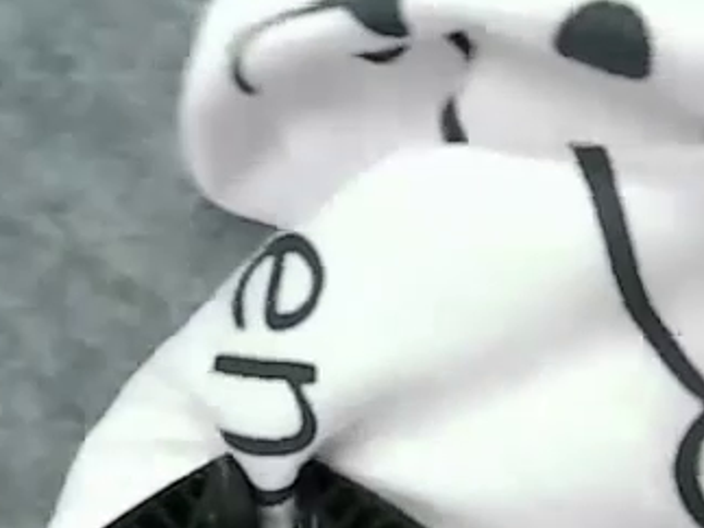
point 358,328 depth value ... 12.2 centimeters
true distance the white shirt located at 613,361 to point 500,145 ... 3.1 centimeters
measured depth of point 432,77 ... 13.3 centimeters
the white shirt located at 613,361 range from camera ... 12.6 centimeters
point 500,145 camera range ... 13.2 centimeters
